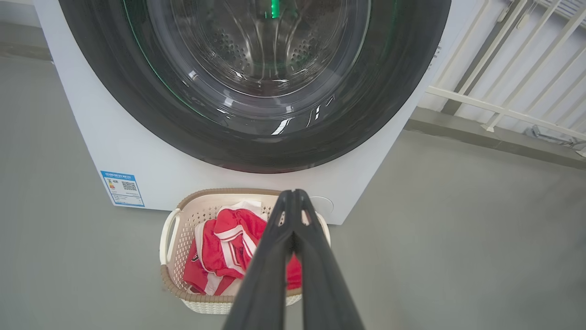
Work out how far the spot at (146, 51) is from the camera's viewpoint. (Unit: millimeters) 319
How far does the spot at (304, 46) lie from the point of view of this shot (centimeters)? 38.4
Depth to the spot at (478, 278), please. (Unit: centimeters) 62.3
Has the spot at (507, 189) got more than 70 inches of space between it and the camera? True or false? False.
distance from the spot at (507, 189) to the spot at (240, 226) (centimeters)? 131.8
